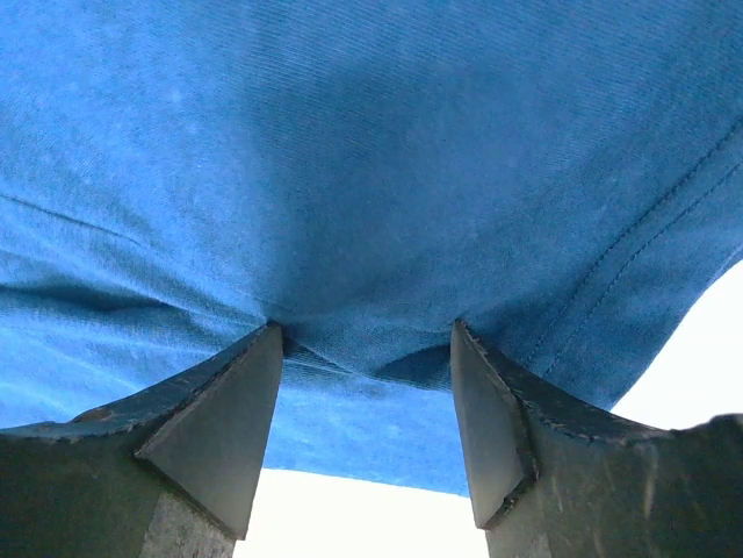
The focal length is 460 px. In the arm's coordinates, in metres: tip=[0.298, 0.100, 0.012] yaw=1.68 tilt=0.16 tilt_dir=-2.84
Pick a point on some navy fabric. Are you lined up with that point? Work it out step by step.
Navy fabric: pixel (360, 173)
Spot straight below the gripper: (365, 326)
Offset right in the image: about 0.000 m
Offset up in the image: about 0.052 m
Image right, in the arm's axes = (cos(yaw), sin(yaw)) = (cos(1.68), sin(1.68)) = (-0.109, 0.994)
Image up, in the arm's axes = (-sin(yaw), cos(yaw)) = (-0.994, -0.109)
Move = offset right * image right + offset up * image up = 0.000 * (-0.109, 0.994) + 0.052 * (-0.994, -0.109) = (-0.052, -0.006) m
Goal = tip + move = (0.298, 0.100) + (-0.052, -0.006) = (0.246, 0.094) m
Length of the move = sqrt((-0.052)^2 + (-0.006)^2) = 0.052 m
Lined up (within 0.02 m)? 0.052 >= 0.02, so no
